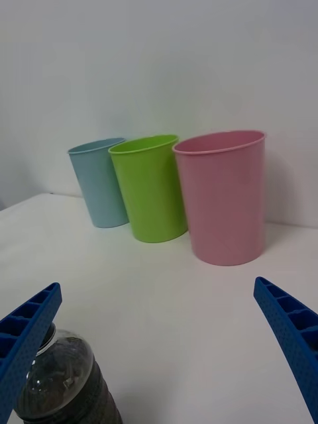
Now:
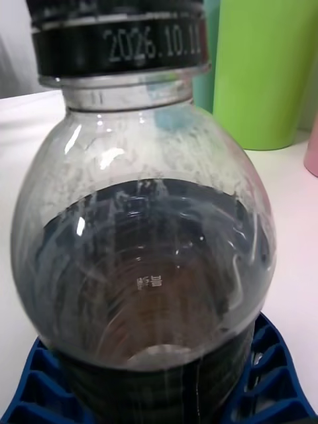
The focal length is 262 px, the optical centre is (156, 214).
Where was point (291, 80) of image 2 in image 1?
[167, 197]
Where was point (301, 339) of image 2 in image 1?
[165, 382]
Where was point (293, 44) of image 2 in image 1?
[160, 180]
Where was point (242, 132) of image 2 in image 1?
[149, 232]
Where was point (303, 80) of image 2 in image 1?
[176, 195]
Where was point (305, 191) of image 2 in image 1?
[187, 273]
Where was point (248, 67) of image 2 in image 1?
[138, 195]
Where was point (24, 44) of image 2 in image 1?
out of view
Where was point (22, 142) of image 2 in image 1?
out of view
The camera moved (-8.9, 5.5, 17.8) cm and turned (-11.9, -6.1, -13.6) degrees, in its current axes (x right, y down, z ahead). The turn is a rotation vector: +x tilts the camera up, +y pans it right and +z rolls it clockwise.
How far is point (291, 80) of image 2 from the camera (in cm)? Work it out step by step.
Same point in image 1: (167, 197)
Lens distortion: small
Without the rotation = (167, 197) rotated by (11.9, 6.1, 13.6) degrees = (206, 147)
Shift in x = 206 - 291 = -85 px
Pixels from centre = 206 - 156 = 50 px
Depth = (focal length × move right - pixels from centre × move ahead) / shift = (262 × (-8.9) - 50 × 17.8) / (-85) = (-2331.8 - 890) / (-85) = -3221.8 / (-85) = 37.9 cm
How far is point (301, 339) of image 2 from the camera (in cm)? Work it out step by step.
Same point in image 1: (165, 382)
Lens distortion: too large to triangulate
Depth ≈ 16.8 cm
